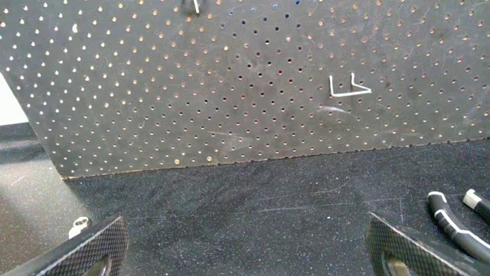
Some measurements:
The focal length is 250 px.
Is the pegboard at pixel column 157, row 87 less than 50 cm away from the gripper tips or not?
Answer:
yes
